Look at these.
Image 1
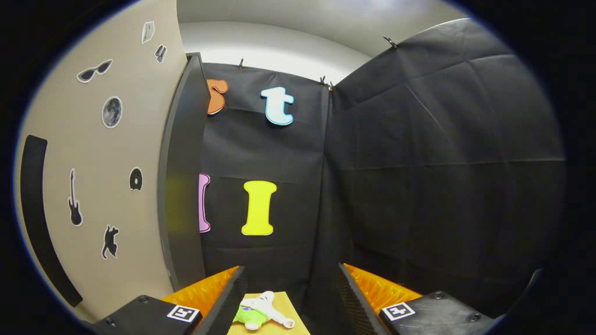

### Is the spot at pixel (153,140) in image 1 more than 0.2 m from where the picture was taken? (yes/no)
Yes.

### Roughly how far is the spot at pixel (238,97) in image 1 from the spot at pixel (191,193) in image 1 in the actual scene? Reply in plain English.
It's about 0.649 m.

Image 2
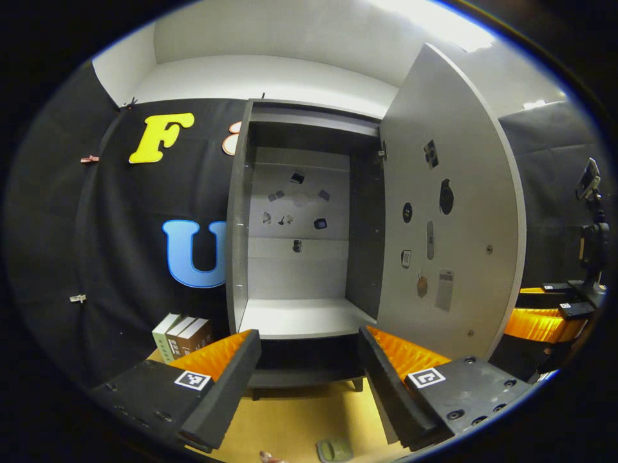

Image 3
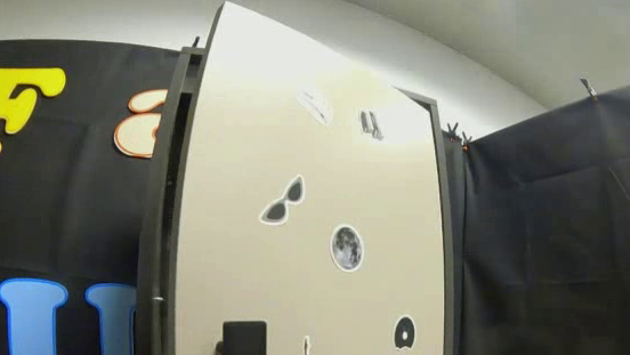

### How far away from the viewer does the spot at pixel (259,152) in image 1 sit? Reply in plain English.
I'd say 0.926 m.

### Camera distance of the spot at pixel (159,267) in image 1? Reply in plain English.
Depth: 0.257 m.

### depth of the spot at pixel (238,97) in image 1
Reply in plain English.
The spot at pixel (238,97) in image 1 sits about 0.909 m away.

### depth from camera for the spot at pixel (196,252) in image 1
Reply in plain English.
Depth: 0.517 m.

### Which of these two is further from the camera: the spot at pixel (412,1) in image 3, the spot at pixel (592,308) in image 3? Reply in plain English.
The more distant is the spot at pixel (412,1) in image 3.

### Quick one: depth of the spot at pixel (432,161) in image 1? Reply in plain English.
Somewhere near 0.506 m.

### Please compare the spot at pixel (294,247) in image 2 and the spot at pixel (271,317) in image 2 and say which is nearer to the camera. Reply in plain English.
It looks like the spot at pixel (271,317) in image 2 is nearer.

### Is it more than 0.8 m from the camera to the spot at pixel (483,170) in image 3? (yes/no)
Yes.

